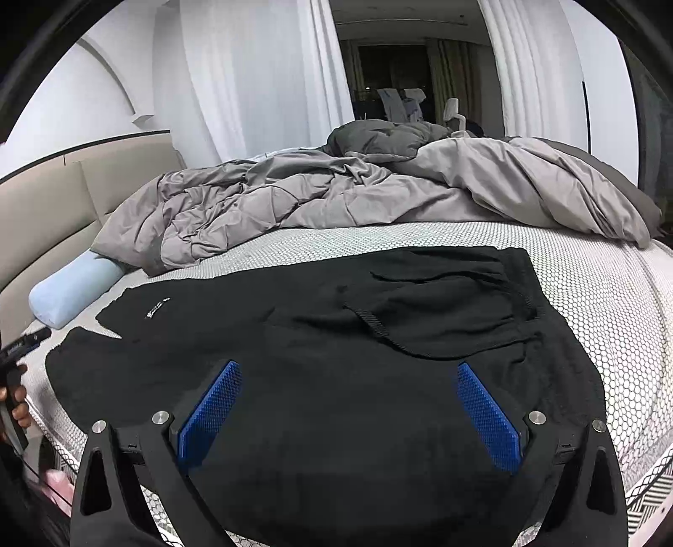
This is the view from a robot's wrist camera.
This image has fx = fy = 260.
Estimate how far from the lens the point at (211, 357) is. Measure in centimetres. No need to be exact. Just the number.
26
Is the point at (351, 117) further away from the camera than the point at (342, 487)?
yes
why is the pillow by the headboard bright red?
it's actually light blue, not red.
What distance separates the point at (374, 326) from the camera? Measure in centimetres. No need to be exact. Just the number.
24
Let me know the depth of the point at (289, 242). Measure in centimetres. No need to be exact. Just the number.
63
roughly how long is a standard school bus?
a full-size school bus is usually around 35 to 40 feet long, or about 11 to 12 metres.
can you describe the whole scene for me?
a black garment is spread out across a bed with a pale, textured cover, and a rumpled grey blanket is bunched up behind it. there's a padded beige headboard with a light blue pillow on the left, and white curtains hang in the background. gripper jaws with blue pads poke in from the bottom, and part of a hand holding a dark device shows at the left edge.
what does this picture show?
a wide-angle view of a bed with dark clothing laid out on it, seen from a gripper with blue pads.
